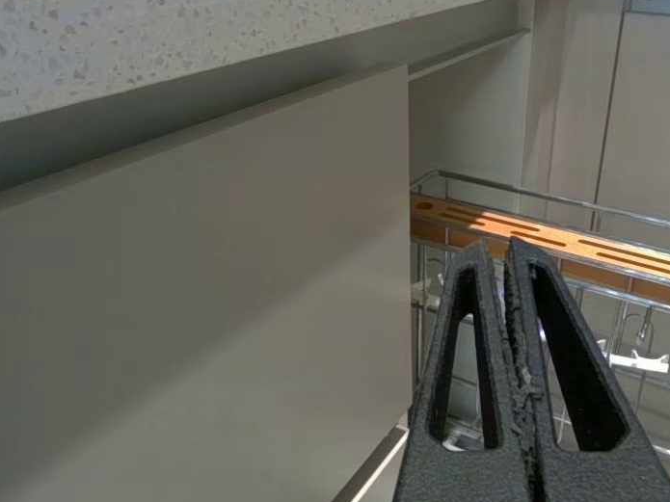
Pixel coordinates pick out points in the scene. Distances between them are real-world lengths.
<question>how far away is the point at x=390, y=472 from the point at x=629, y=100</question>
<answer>50.5 cm</answer>
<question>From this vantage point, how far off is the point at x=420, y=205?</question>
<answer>73.4 cm</answer>
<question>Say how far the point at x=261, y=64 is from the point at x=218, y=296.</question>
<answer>14.3 cm</answer>
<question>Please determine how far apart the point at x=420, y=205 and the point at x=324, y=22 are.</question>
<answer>36.9 cm</answer>
